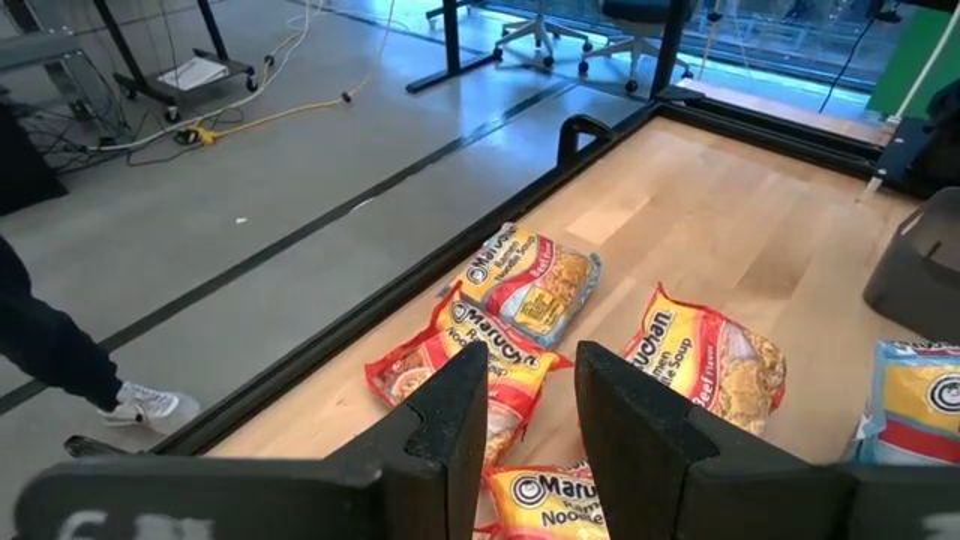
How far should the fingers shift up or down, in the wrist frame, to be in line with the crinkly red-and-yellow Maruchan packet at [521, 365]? Around 5.4 inches down, I think.
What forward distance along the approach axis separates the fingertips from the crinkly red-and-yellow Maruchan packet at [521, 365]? Around 9.1 inches forward.
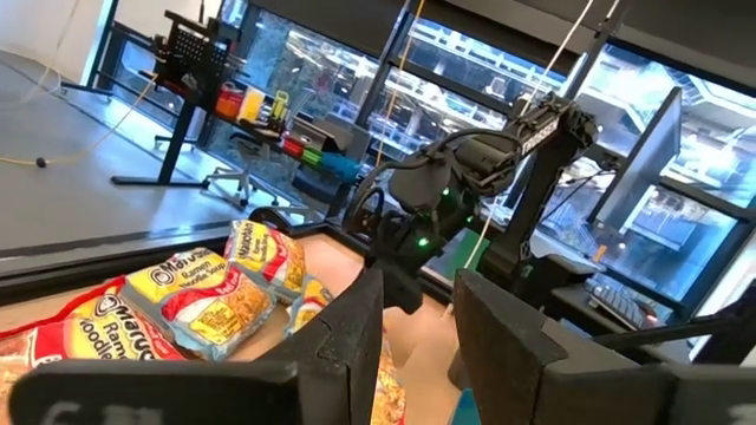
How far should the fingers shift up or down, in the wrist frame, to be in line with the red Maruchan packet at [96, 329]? Around 4.2 inches down, I think.
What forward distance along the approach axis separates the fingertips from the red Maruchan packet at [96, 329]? Around 4.7 inches forward.
